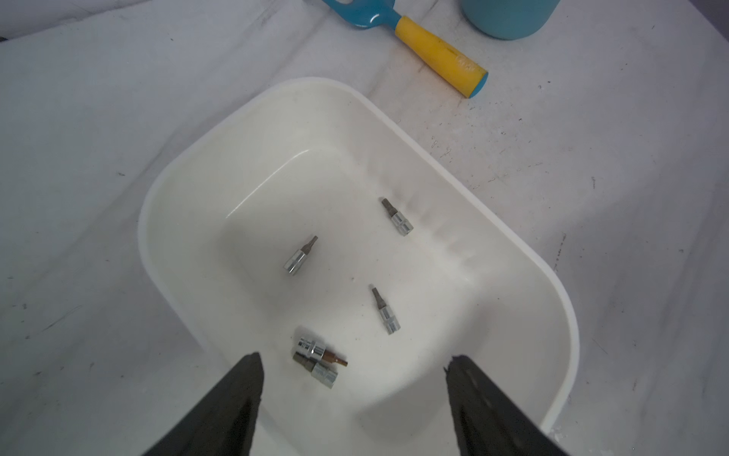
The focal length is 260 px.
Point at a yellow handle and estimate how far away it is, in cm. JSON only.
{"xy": [459, 70], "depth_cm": 24.4}
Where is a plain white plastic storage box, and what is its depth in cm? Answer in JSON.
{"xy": [289, 173], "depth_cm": 22.4}
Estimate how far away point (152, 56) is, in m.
0.256
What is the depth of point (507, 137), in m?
0.253
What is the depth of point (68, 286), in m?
0.198
